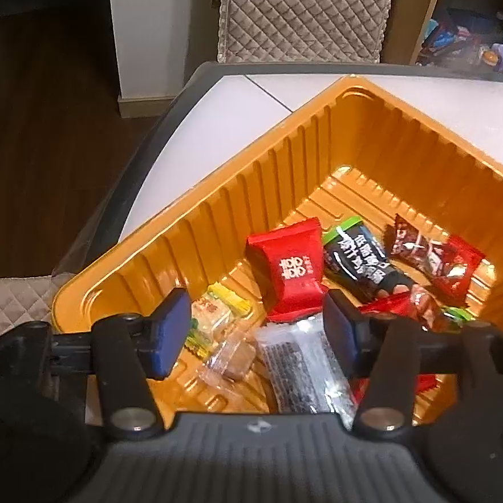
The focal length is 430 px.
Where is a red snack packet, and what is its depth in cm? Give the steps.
Pixel: (289, 254)
Opposite edges: (257, 282), (322, 263)
Apparent span = √((322 - 257)² + (282 - 263)²) = 68 px
Actual span ≈ 4.4 cm
Distance = focal length · actual span / apparent span = 430 · 4.4 / 68 = 27.8 cm
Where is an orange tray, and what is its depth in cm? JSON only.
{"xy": [356, 150], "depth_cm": 33.6}
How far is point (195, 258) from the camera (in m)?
0.242
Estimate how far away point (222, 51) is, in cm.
101.3
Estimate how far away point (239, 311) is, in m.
0.250
